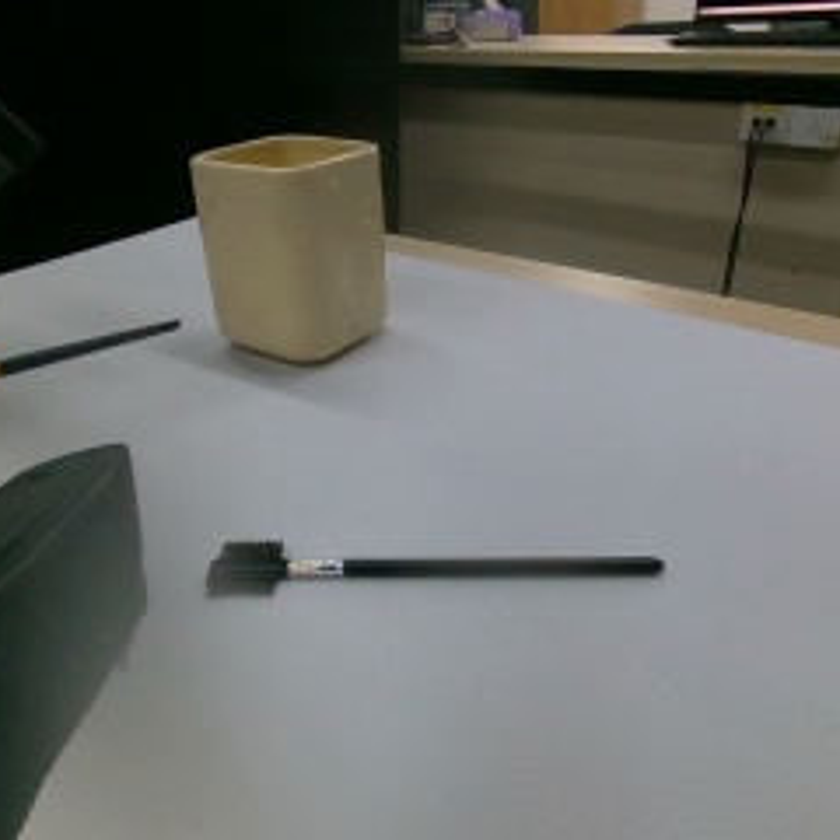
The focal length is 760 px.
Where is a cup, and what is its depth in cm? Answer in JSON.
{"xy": [288, 201], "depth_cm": 37.7}
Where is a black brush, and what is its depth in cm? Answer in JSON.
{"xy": [253, 565], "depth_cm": 27.5}
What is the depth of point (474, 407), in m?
0.381
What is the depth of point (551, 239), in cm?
167.2
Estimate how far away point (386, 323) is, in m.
0.481
